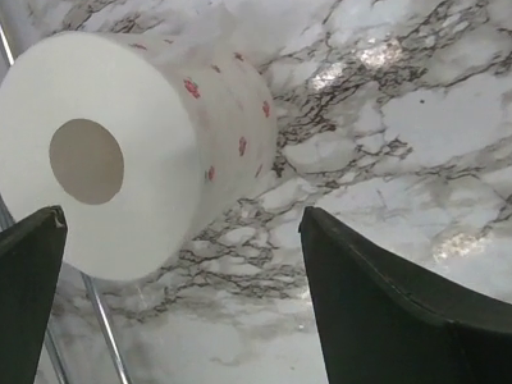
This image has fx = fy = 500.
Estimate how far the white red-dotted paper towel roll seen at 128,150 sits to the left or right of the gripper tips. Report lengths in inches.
For the white red-dotted paper towel roll seen at 128,150: 0.9 in left.
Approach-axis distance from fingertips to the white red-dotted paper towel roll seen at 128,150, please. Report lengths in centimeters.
Still 4.8 cm.
